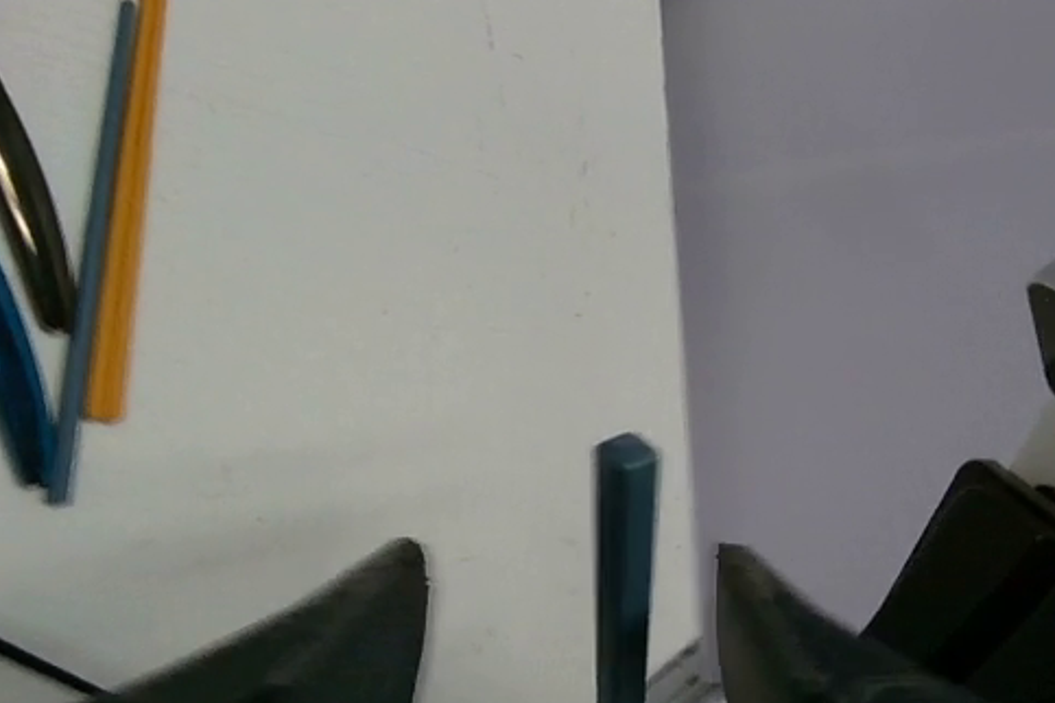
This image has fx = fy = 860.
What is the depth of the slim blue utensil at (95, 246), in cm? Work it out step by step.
Actual size ≈ 18.7 cm
Opposite edges: (57, 504), (131, 3)
Size in the image = √((131 - 57)² + (504 - 3)²) = 506 px
Distance from the camera = focal length × actual size / size in the image = 860 × 18.7 / 506 = 31.8 cm
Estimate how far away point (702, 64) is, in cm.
80.4
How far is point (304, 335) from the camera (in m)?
0.391
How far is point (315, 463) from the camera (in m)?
0.397
